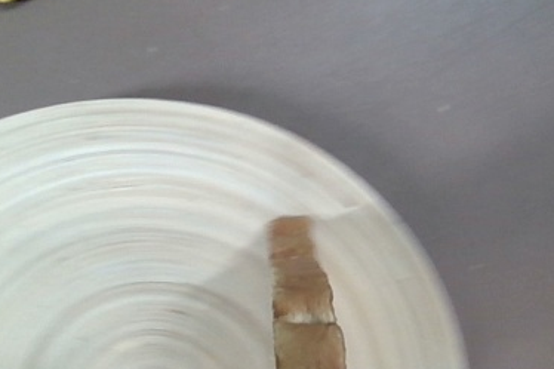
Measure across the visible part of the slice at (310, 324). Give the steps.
True span ≈ 1.7 cm
Opposite edges: (272, 328), (336, 323)
Apparent span = √((336 − 272)² + (328 − 323)²) = 64 px
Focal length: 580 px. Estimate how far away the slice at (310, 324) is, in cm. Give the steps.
Distance = focal length × true span ÷ apparent span = 580 × 1.7 ÷ 64 = 15.4 cm
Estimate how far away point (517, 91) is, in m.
0.303
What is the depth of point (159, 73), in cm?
27.4
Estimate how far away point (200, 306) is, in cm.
27.6
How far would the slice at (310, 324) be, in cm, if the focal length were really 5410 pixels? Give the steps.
Distance = focal length × true span ÷ apparent span = 5410 × 1.7 ÷ 64 = 143.7 cm
